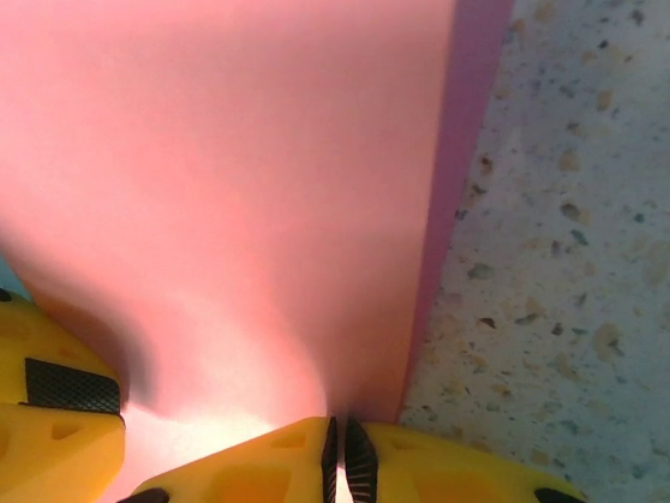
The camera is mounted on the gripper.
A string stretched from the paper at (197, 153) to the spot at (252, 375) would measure 4.5 cm.
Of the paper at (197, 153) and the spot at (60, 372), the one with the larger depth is the spot at (60, 372).
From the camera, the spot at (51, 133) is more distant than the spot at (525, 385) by 2.1 cm.
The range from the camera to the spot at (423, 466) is 6.9 cm.
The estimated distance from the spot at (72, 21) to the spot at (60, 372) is 7.5 cm.
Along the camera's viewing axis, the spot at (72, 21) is 8.0 cm out.
